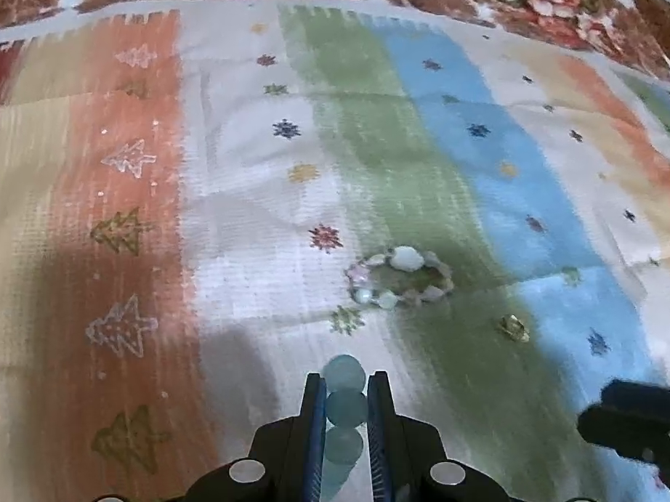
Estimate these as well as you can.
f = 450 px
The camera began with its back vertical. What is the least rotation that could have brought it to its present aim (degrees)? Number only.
53
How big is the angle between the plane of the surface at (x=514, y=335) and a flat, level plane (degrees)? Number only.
0
